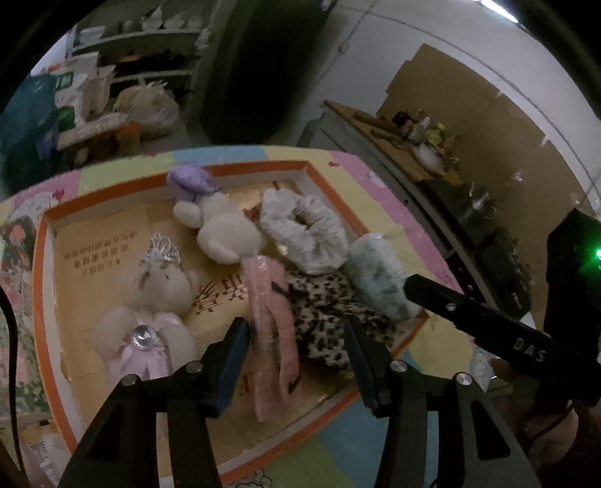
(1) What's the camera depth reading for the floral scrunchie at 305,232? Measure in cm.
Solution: 18.7 cm
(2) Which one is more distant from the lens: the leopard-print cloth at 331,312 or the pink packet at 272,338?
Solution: The leopard-print cloth
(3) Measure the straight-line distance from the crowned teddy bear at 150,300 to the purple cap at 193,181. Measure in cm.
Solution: 8.9 cm
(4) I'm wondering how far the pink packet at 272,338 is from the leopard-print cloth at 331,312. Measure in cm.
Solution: 6.3 cm
